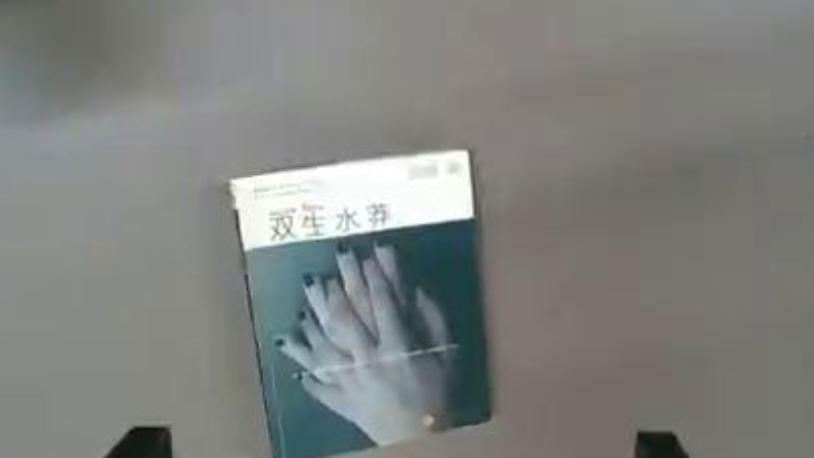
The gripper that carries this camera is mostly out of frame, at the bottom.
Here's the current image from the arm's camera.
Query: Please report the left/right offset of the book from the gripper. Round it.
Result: 6 cm left
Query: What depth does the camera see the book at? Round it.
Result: 56 cm
